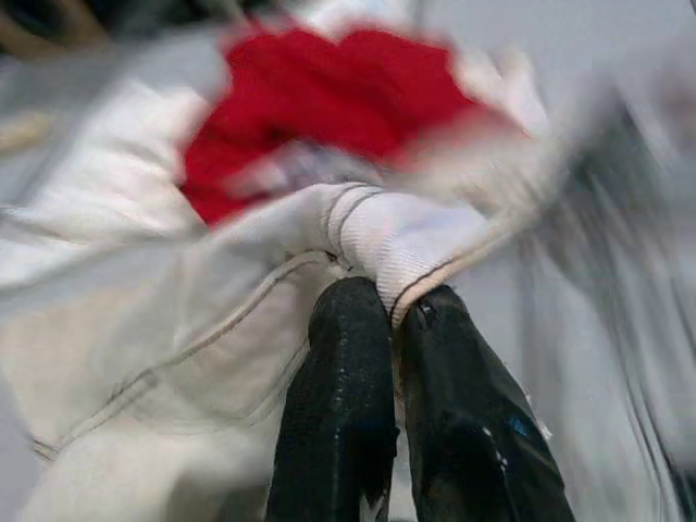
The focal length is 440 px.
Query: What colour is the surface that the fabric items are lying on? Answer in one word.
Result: Grey
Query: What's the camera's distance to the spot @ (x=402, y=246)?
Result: 8.4 cm
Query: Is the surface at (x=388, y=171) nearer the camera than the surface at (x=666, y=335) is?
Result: No
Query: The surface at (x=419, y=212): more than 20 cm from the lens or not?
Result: No
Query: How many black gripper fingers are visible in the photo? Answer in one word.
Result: Two
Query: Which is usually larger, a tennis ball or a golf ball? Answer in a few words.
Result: A tennis ball
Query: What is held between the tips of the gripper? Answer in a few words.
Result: White fabric with dark stitching
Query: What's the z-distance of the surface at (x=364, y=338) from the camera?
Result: 6.8 cm
